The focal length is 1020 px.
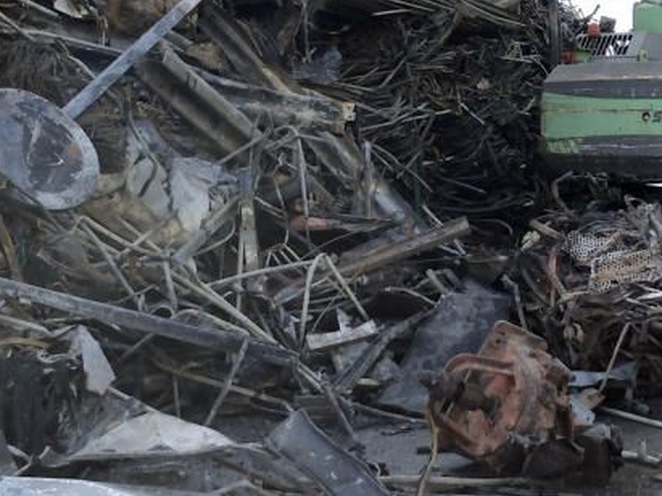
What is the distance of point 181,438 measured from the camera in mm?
4314

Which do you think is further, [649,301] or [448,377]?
[649,301]

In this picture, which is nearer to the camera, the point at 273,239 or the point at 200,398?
the point at 200,398

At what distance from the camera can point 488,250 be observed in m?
7.81

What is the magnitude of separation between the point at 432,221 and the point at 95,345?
171 inches

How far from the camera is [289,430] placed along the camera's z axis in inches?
170

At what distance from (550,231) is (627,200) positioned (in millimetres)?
1625

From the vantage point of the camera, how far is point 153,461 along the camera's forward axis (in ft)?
13.9

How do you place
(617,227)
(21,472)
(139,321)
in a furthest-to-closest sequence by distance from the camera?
(617,227) → (139,321) → (21,472)

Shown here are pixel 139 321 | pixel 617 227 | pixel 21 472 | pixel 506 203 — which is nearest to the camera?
pixel 21 472

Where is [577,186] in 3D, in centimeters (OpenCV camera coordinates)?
(246, -61, 998)

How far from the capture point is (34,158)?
5.50 metres

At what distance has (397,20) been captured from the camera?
8.99 m

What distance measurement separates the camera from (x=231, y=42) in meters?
7.67

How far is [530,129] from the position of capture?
10.1 metres

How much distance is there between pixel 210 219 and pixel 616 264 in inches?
95.0

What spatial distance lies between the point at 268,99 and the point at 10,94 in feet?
7.04

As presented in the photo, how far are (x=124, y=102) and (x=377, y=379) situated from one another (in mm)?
2314

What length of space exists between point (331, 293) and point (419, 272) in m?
0.93

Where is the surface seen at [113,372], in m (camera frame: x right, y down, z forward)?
(-0.96, 0.55, 4.90)

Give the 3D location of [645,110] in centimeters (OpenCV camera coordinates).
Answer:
(234, -101, 730)

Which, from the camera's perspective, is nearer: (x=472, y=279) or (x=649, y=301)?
(x=649, y=301)

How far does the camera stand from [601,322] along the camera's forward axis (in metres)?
5.65
